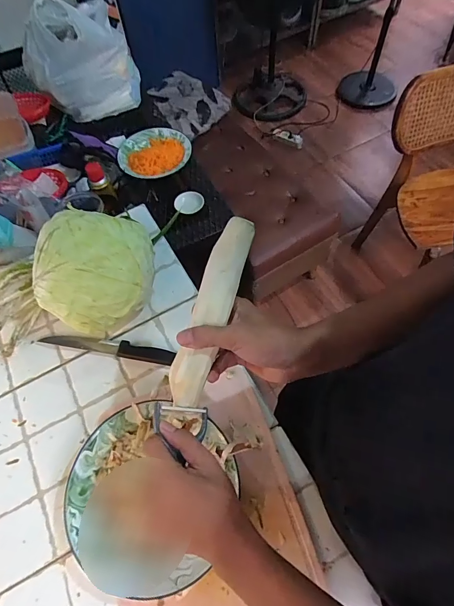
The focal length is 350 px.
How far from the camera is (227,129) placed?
1611mm

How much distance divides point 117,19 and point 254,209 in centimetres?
116.5

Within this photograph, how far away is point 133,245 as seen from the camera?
0.525 metres

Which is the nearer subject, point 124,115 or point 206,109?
point 124,115

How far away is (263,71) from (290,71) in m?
0.172

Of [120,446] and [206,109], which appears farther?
[206,109]

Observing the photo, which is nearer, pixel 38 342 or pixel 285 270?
pixel 38 342

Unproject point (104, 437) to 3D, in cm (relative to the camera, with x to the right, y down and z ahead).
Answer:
(-16.8, 18.3, 47.4)

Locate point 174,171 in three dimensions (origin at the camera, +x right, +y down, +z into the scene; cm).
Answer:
(-14.5, -36.6, 98.3)

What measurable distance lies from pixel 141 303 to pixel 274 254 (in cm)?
82.2

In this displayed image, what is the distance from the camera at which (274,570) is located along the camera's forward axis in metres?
0.306

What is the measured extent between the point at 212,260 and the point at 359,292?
4.704ft

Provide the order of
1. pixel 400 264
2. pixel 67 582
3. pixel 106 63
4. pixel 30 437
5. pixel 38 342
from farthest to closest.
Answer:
1. pixel 400 264
2. pixel 106 63
3. pixel 38 342
4. pixel 30 437
5. pixel 67 582

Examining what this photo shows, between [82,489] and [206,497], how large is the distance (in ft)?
0.718

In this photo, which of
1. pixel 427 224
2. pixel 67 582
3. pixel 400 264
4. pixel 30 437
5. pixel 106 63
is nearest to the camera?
pixel 67 582

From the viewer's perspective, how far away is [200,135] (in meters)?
1.526

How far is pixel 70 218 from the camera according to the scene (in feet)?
1.684

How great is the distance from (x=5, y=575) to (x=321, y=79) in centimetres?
281.3

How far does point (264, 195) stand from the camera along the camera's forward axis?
1.418 m

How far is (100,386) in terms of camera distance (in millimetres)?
541

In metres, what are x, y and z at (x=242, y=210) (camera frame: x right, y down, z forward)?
(0.059, -0.361, 1.386)

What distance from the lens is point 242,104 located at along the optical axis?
7.462 ft

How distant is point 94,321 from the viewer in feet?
1.711
